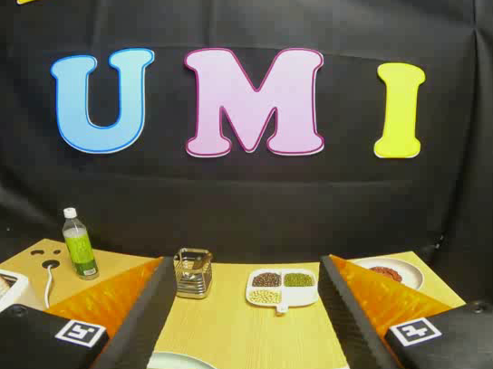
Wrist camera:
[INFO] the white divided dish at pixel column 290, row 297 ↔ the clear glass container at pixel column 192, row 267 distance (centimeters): 22
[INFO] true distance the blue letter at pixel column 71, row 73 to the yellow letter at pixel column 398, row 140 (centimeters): 98
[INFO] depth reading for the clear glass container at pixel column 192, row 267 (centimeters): 57
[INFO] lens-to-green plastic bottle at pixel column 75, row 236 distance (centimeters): 57
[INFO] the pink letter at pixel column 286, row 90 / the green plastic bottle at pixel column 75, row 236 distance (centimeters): 67
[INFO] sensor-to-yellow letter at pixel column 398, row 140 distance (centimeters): 78
